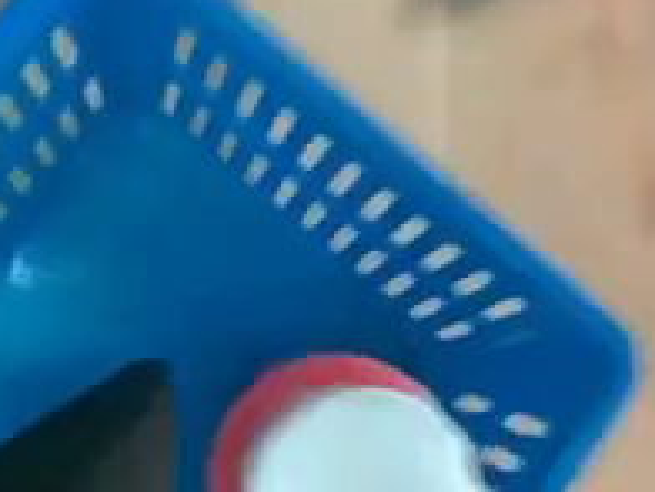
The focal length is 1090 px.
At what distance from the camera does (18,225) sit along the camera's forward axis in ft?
0.70

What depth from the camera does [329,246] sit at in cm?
21.4

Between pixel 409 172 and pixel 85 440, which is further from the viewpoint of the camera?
pixel 409 172

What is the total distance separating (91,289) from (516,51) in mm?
103

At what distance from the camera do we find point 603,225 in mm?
235

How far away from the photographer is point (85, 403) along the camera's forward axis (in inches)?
3.74

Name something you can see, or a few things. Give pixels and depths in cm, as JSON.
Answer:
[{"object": "blue perforated plastic basket", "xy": [98, 219], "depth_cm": 21.9}]

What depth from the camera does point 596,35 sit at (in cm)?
23.8

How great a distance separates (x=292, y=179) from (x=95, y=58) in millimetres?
41

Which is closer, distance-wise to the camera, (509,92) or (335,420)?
(335,420)

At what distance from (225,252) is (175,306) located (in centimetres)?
1.5

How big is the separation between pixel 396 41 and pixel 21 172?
8.3cm

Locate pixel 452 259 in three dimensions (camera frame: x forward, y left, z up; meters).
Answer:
(0.183, -0.021, -0.002)

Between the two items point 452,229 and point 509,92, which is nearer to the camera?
point 452,229

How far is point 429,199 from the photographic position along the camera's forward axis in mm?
172

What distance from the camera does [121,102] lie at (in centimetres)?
21.1

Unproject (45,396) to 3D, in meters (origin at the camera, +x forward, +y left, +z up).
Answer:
(0.215, 0.055, -0.029)

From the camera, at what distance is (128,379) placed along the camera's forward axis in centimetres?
10.2
